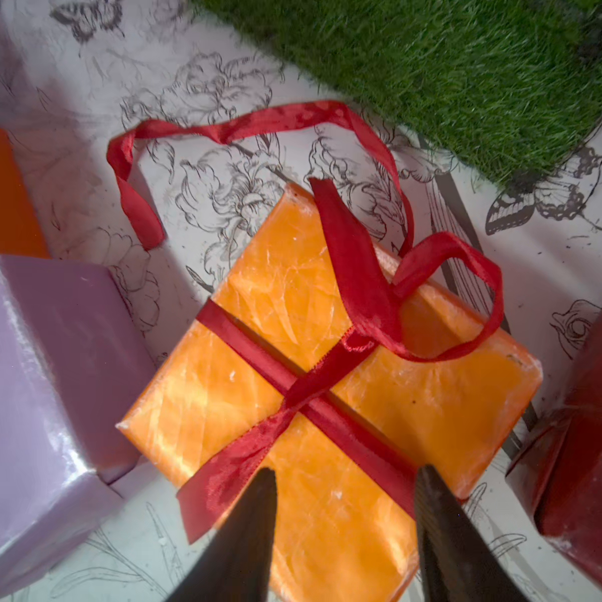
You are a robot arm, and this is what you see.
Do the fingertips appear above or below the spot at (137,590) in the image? above
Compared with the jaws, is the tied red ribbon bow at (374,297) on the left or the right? right
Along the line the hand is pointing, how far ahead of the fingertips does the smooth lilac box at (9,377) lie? 6.8 centimetres
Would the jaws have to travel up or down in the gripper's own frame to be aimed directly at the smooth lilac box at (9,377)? down
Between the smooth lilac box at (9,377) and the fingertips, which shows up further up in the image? the smooth lilac box at (9,377)
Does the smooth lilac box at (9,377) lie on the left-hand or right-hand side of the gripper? left
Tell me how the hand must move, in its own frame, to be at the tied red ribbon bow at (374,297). right 1.1 centimetres / up 2.9 centimetres / forward 5.2 centimetres
